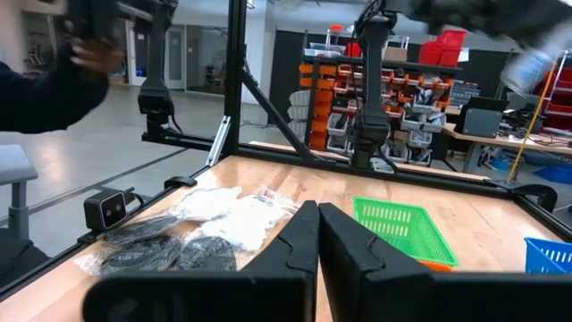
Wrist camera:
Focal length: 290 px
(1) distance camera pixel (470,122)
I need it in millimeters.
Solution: 2107 mm
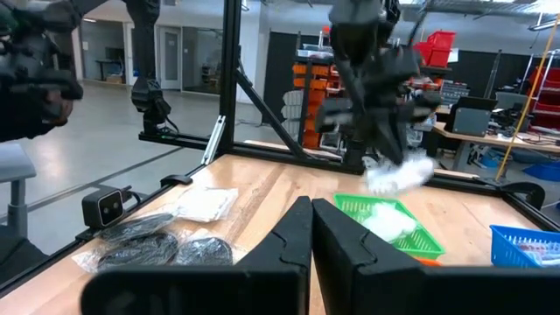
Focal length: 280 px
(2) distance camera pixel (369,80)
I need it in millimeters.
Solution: 381 mm
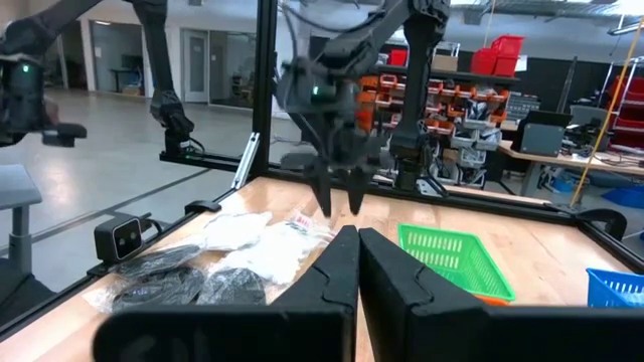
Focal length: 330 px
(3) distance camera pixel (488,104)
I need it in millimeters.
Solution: 2255 mm
